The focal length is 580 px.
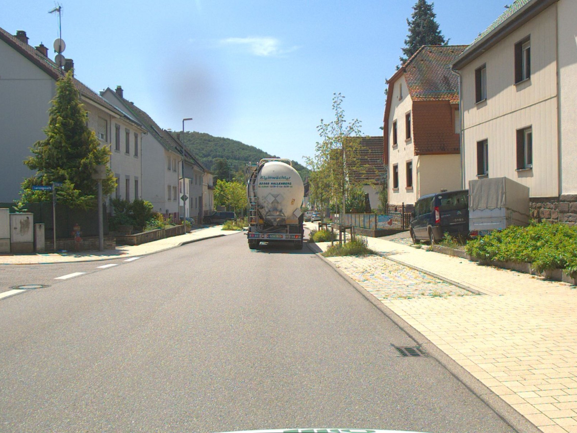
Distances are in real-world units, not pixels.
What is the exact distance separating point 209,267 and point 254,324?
9.00 meters

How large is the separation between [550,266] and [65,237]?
17.3 metres

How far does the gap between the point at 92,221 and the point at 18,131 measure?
736 centimetres

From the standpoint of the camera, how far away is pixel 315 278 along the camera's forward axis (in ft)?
46.2

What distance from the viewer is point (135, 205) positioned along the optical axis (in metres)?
35.3

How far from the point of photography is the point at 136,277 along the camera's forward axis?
14.1 metres

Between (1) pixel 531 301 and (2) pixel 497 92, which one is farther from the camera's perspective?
(2) pixel 497 92

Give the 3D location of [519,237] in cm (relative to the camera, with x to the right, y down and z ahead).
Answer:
(581, 49, 1455)

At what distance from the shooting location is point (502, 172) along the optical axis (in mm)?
21318

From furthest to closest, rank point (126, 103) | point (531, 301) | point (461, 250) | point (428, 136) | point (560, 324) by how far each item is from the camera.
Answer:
point (126, 103), point (428, 136), point (461, 250), point (531, 301), point (560, 324)

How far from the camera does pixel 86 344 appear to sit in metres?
6.87

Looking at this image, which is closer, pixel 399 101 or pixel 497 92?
pixel 497 92

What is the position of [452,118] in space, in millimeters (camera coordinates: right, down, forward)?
(9335, -5344, 33065)

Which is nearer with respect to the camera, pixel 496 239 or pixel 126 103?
pixel 496 239

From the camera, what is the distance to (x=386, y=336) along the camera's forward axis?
289 inches

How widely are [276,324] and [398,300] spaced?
9.55 ft

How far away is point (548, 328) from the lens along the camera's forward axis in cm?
724

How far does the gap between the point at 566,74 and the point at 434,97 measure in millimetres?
16759

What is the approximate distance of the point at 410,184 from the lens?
36240 millimetres

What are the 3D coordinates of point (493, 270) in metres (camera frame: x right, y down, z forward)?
(4.80, 1.22, 13.59)

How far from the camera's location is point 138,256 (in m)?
21.3

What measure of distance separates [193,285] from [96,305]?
115 inches

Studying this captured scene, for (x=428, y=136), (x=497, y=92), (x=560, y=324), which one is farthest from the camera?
(x=428, y=136)
